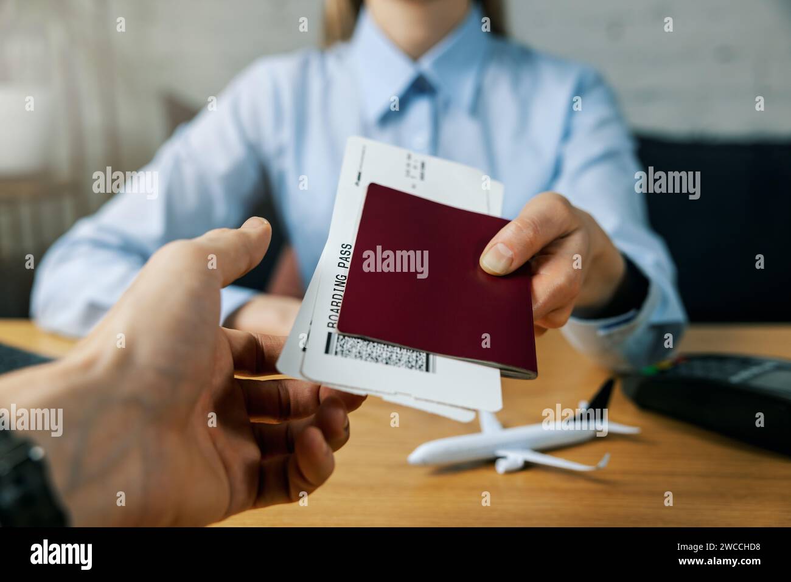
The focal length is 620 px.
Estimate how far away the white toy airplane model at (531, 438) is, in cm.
48.3
